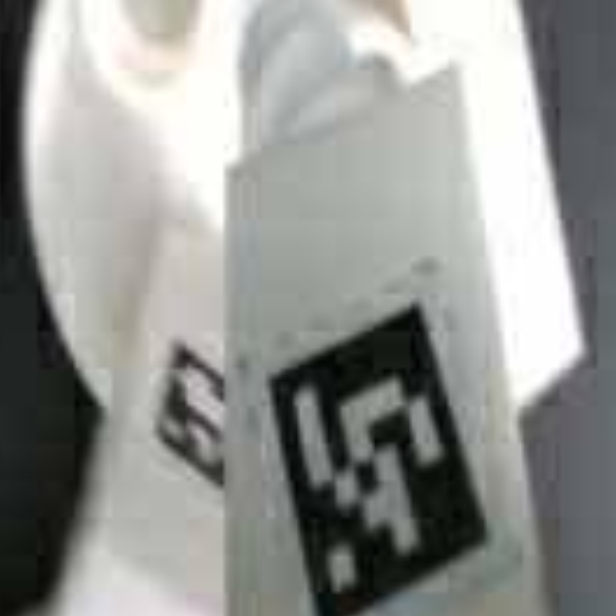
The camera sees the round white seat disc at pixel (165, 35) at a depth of 19.5 cm.
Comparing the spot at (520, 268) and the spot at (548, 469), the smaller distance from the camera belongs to the spot at (520, 268).
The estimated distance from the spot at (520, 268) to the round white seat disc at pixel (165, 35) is 10.0 cm.
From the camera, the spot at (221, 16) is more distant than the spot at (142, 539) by 4.9 cm.
